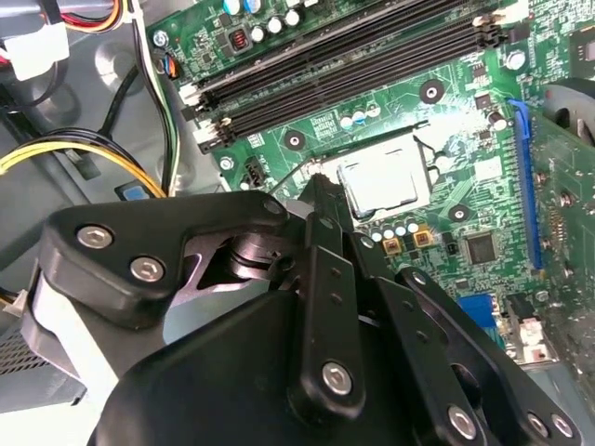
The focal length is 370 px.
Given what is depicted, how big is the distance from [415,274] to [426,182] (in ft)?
0.330

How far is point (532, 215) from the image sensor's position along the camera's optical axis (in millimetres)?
202

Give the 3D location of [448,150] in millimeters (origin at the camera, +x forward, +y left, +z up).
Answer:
(200, -83, 38)

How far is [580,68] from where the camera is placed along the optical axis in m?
0.170

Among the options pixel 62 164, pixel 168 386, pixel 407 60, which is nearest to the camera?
pixel 168 386

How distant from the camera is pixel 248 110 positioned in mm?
198

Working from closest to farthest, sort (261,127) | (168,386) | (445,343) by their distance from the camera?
(168,386), (445,343), (261,127)

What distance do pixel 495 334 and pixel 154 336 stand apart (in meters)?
0.224

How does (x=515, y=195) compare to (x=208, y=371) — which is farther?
(x=515, y=195)

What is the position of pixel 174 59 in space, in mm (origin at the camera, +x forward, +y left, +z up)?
(184, 62, 82)

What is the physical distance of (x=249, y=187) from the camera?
0.221 metres

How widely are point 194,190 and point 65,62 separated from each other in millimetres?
113

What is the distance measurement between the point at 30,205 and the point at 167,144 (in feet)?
0.308

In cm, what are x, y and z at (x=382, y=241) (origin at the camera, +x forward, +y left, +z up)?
(22.8, -5.3, -1.3)

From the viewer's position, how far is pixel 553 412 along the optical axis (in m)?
0.084

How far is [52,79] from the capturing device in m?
0.143

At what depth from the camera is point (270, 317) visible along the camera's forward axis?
3.10 inches

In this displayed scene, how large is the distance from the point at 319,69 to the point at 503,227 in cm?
14.3

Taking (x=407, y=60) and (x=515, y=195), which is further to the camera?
(x=515, y=195)

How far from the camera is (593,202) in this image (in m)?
0.134

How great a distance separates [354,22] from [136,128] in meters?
0.144

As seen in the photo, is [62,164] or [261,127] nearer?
[261,127]

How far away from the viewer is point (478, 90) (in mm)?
182
